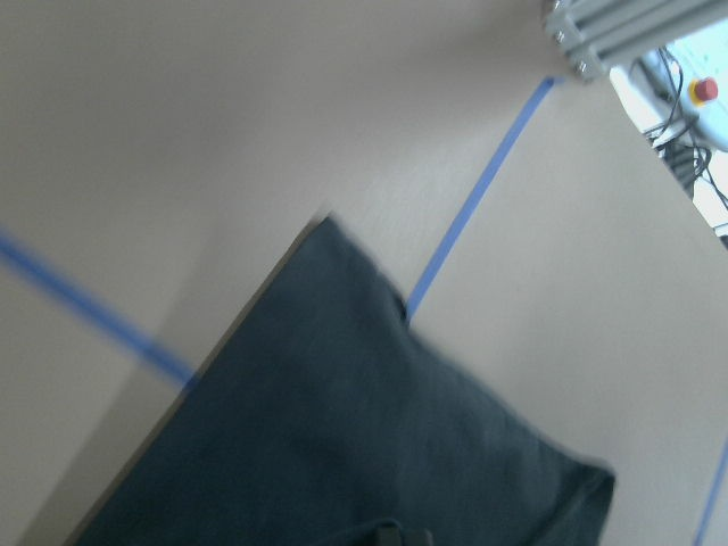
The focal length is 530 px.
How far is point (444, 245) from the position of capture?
0.37 m

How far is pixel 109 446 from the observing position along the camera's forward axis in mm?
268

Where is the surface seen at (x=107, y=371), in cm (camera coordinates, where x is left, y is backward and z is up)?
(13.1, -27.0, -4.9)

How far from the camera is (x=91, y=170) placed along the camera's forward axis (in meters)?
0.27

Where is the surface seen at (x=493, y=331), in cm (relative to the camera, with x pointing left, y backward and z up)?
(-9.5, -39.3, -4.1)

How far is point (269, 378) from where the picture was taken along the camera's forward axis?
309 mm

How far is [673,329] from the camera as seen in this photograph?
19.83 inches

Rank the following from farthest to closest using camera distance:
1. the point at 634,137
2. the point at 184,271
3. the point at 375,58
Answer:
1. the point at 634,137
2. the point at 375,58
3. the point at 184,271

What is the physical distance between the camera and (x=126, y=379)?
27.4cm

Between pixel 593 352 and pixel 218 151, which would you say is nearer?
pixel 218 151

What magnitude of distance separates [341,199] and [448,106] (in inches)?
4.57

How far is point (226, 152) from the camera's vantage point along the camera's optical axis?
1.000 feet

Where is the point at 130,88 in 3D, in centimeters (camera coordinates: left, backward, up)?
(12.5, -28.2, 10.0)

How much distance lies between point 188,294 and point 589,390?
0.33 metres

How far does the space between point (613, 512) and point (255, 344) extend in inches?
13.77

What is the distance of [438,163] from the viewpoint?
37.7 cm

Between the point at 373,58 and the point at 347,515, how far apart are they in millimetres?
297

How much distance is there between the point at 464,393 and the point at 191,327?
195 mm

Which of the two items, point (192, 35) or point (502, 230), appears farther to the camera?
point (502, 230)

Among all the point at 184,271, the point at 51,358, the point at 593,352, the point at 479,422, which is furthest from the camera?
the point at 593,352

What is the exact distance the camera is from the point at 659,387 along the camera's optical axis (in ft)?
1.60

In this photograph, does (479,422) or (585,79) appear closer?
(479,422)

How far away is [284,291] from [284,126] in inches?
3.96
